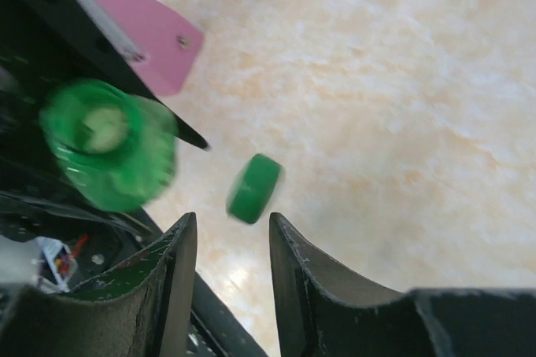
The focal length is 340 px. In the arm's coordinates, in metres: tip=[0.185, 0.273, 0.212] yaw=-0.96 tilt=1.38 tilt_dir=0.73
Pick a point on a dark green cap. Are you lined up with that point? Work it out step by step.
Dark green cap: at (253, 188)
Spot straight below the gripper: (233, 217)
Offset right in the image ≈ 0.014 m
Offset up in the image ≈ 0.008 m
Image right, in the arm's axes = (cos(yaw), sin(yaw)) = (cos(-0.96), sin(-0.96)) = (0.574, -0.819)
Image up, in the arm's axes = (-sin(yaw), cos(yaw)) = (0.819, 0.574)
Move = offset right × image right + offset up × image up = 0.014 × (0.574, -0.819) + 0.008 × (0.819, 0.574) = (0.015, -0.007) m
New position = tip + move = (0.185, 0.273) + (0.015, -0.007) = (0.200, 0.266) m
Distance to move = √(0.015² + (-0.007)²) = 0.017 m
Lined up (within 0.02 m)? 0.017 < 0.02, so yes
